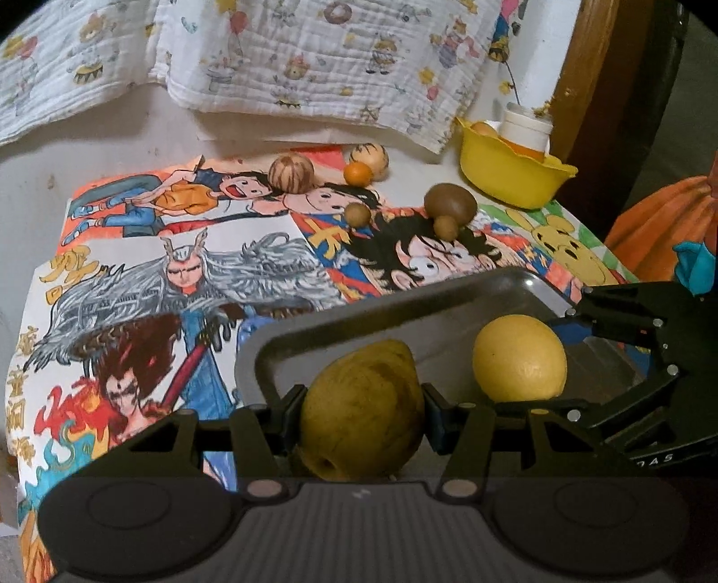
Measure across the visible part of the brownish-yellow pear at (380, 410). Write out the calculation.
Actual size: about 4.8 cm
Edges: (300, 410), (424, 410)
Size in pixels = 424 - 300 = 124 px
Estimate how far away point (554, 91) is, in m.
0.459
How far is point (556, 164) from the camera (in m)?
0.485
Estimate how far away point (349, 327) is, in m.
0.220
